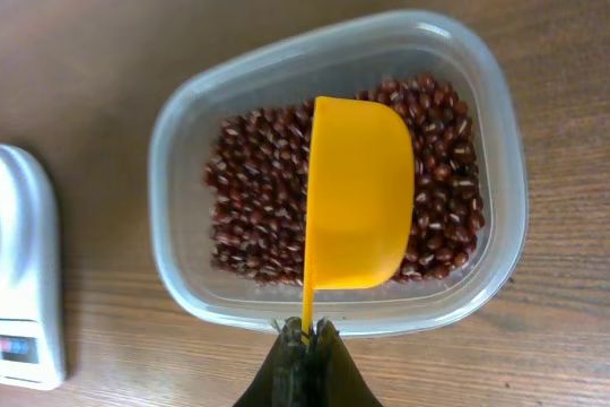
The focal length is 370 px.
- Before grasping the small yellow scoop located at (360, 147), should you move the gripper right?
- yes
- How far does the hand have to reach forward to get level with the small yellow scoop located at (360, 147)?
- 28 mm
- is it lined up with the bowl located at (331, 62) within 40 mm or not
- no
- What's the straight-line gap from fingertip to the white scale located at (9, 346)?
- 371 mm
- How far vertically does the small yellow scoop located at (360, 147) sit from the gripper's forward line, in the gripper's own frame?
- up 42 mm
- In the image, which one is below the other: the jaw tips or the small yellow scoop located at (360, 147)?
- the jaw tips
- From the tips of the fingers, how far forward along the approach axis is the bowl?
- 93 mm
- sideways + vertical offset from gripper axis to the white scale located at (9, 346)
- left 275 mm, down 182 mm
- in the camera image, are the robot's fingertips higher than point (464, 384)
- yes
